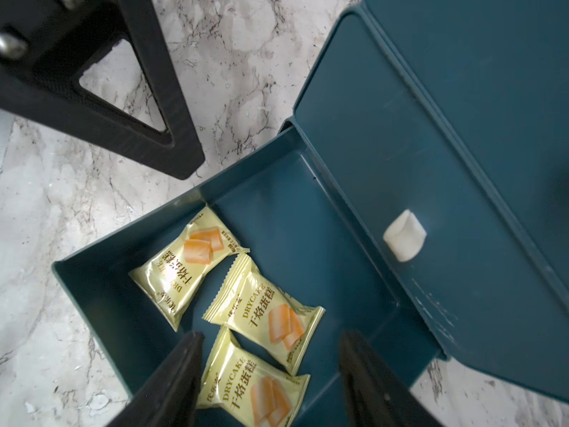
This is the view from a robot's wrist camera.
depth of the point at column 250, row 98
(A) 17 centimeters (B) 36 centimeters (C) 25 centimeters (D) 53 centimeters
C
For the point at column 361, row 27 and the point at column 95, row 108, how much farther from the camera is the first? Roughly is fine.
3 centimeters
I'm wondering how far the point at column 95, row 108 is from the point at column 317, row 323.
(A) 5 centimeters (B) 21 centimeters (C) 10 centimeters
B
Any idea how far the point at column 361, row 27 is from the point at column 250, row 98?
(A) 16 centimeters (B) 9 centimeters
A
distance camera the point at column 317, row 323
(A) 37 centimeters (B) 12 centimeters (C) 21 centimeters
C
